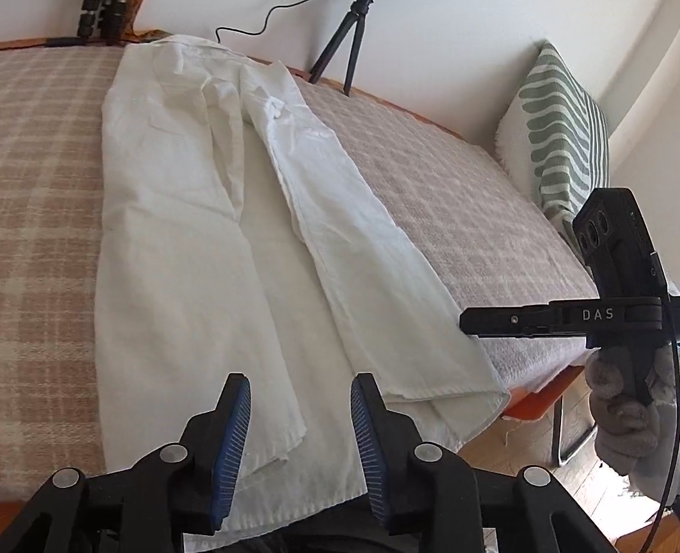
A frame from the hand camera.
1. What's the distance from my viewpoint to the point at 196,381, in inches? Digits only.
5.5
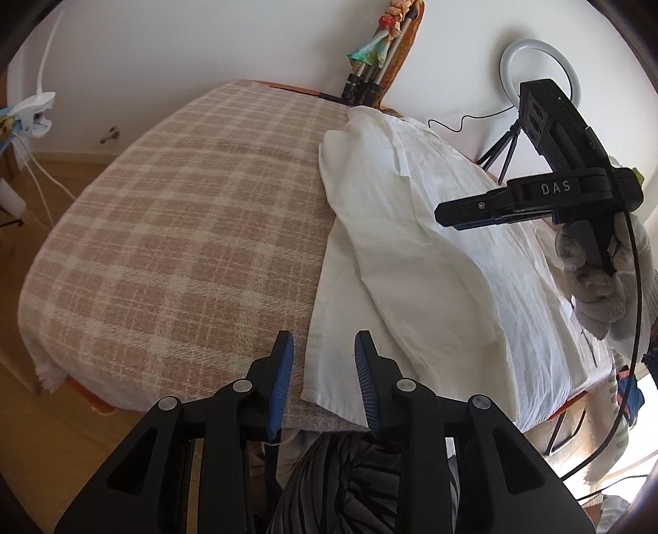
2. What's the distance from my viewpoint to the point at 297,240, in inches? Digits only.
7.2
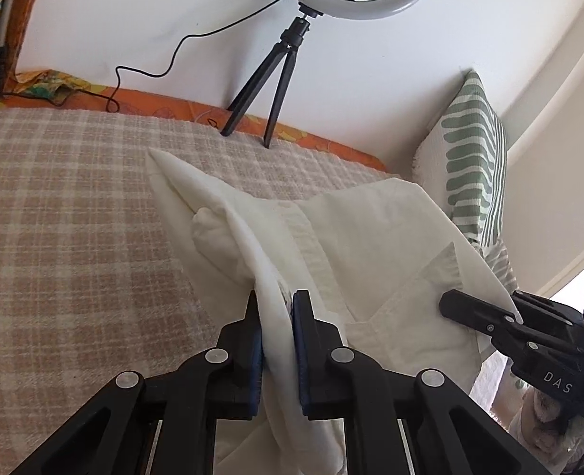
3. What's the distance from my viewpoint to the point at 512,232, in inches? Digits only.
46.6
